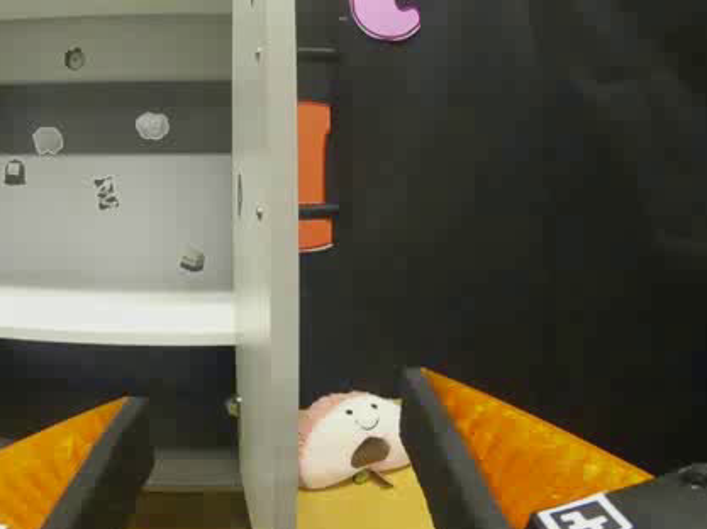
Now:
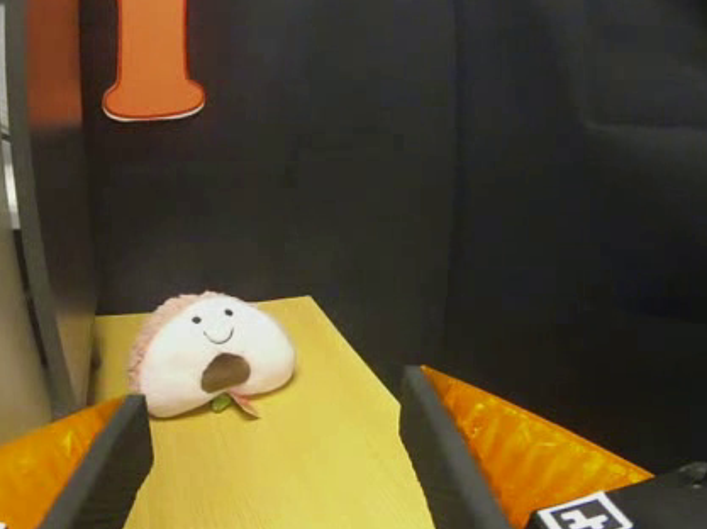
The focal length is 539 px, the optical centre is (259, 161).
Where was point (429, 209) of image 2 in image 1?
[525, 318]
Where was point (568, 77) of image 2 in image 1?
[640, 199]
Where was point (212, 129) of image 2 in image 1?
[347, 263]
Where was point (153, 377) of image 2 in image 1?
[313, 457]
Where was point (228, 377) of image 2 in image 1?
[372, 455]
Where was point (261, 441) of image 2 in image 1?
[397, 505]
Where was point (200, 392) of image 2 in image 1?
[349, 467]
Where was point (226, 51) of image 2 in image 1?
[358, 199]
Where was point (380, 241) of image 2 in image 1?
[484, 347]
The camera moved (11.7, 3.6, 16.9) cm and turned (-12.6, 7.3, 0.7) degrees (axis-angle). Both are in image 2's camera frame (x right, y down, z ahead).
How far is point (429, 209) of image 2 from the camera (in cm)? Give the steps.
Same point in image 1: (525, 318)
Lens distortion: too large to triangulate
Estimated depth ≈ 97.4 cm
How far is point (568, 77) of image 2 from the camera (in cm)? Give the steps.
Same point in image 1: (640, 199)
Lens distortion: too large to triangulate
Estimated depth ≈ 79.5 cm
